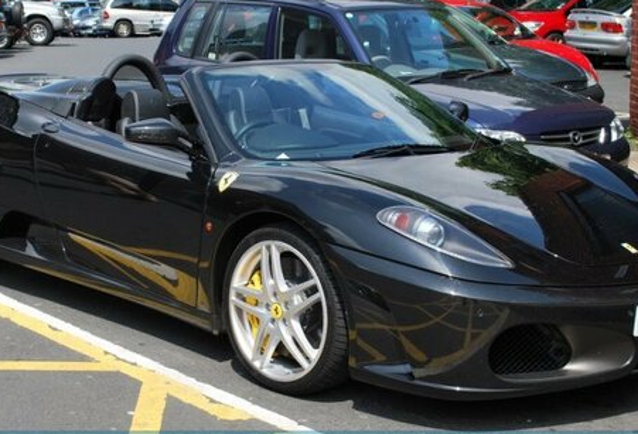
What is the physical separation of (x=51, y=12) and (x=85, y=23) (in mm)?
9962

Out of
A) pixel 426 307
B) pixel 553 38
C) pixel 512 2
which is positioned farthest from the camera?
pixel 512 2

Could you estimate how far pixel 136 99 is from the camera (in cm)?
560

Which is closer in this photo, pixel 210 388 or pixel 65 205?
pixel 210 388

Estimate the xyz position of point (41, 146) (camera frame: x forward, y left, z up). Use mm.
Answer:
(5621, 1372, 350)

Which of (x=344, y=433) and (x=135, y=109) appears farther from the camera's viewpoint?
(x=135, y=109)

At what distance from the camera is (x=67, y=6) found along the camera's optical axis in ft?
156

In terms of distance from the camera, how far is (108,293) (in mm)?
5414

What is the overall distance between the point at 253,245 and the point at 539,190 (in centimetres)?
118

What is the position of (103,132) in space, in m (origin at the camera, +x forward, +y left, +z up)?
(5.46, 1.03, 0.41)

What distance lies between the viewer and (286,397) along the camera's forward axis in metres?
4.43

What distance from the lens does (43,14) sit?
3304cm

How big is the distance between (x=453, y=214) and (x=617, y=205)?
32.9 inches

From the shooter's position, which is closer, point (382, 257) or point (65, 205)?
point (382, 257)

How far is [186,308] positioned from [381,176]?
1.03 m

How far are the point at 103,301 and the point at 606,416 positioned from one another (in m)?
2.71

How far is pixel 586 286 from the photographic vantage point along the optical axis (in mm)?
3993

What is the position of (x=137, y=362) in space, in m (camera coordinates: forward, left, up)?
(4.87, 0.77, -0.62)

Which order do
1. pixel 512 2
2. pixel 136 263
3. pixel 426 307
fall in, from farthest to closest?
pixel 512 2 > pixel 136 263 > pixel 426 307

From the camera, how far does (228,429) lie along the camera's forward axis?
13.5 feet

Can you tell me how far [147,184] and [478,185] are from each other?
1.44m

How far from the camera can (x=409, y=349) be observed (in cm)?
400

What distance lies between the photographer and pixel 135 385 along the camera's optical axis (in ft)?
15.1
